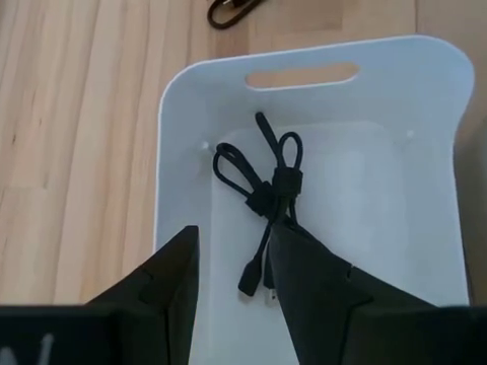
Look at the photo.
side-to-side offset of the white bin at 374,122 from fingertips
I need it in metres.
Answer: 0.097 m to the right, roughly.
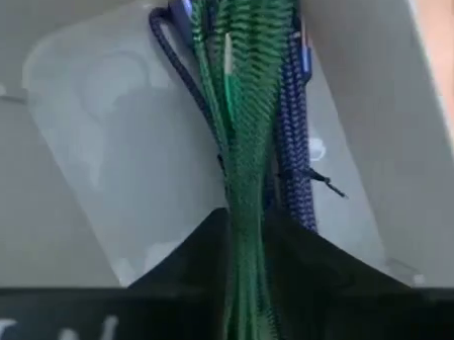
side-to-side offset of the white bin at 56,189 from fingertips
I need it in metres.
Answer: 0.078 m to the left, roughly.
